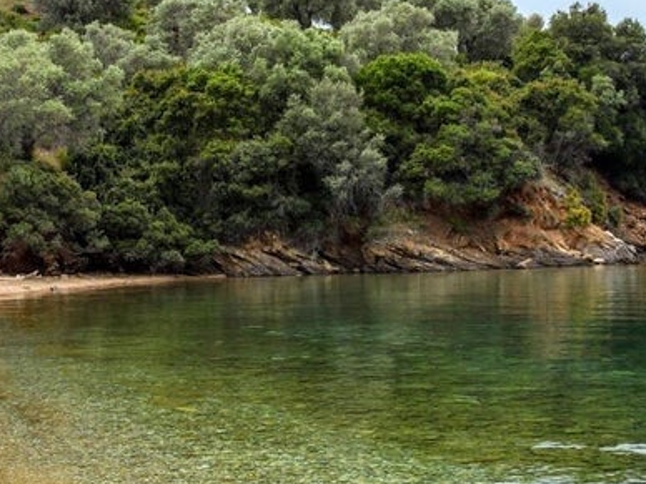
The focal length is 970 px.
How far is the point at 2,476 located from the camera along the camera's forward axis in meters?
16.2

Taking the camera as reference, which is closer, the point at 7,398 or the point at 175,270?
the point at 7,398

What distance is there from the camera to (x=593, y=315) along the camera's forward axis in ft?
150

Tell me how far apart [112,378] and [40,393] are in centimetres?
301

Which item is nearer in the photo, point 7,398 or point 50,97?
point 7,398

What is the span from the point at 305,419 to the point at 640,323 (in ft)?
79.3

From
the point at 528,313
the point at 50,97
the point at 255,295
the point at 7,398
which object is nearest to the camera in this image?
the point at 7,398

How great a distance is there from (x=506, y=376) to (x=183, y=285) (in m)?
43.2

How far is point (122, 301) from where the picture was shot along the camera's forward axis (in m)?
53.3

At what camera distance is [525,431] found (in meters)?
21.1

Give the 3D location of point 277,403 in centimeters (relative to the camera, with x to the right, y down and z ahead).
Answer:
(-114, 396, 2380)

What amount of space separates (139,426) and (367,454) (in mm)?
5174

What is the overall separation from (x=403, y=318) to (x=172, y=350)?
14.5m

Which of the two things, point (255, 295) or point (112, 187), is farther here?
point (112, 187)

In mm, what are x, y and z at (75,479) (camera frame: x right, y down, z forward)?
(-4234, 4093, 16286)

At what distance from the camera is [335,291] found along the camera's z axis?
62.2m

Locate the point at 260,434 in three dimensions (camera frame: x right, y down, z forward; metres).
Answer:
(-1.31, 4.04, 20.24)

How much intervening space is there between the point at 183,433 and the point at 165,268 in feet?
192

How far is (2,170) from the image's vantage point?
74.0 metres

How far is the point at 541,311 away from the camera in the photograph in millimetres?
47494

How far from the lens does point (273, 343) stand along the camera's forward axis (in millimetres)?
35448

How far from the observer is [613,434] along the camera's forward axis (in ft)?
68.8

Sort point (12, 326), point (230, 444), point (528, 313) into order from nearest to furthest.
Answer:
point (230, 444), point (12, 326), point (528, 313)
